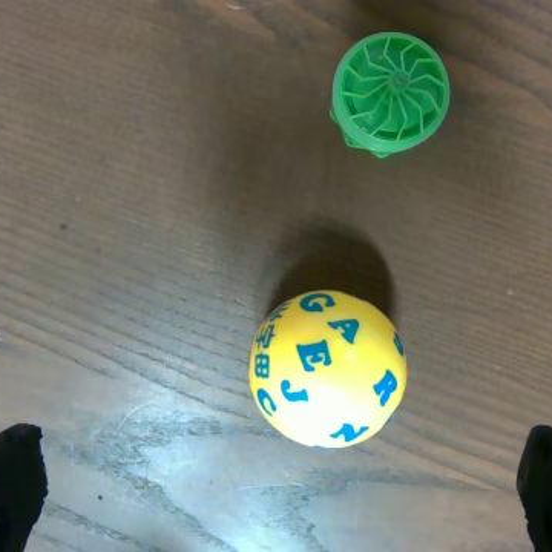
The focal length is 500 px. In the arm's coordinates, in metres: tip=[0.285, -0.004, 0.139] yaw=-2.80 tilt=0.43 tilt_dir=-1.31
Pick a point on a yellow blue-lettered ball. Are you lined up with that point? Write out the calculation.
Yellow blue-lettered ball: pixel (327, 374)
Where the gripper would land: (262, 356)
Gap right in the picture ≈ 0.024 m
Gap up in the picture ≈ -0.004 m
Picture right, in the arm's axes = (cos(yaw), sin(yaw)) = (cos(-2.80), sin(-2.80)) = (-0.942, -0.335)
Picture up, in the arm's axes = (-sin(yaw), cos(yaw)) = (0.335, -0.942)
Move = gap right × picture right + gap up × picture up = 0.024 × (-0.942, -0.335) + (-0.004) × (0.335, -0.942) = (-0.024, -0.004) m
Target = tip + move = (0.285, -0.004) + (-0.024, -0.004) = (0.261, -0.008) m
Distance to move = √((-0.024)² + (-0.004)²) = 0.024 m
Lined up (within 0.02 m)? 0.024 ≥ 0.02, so no
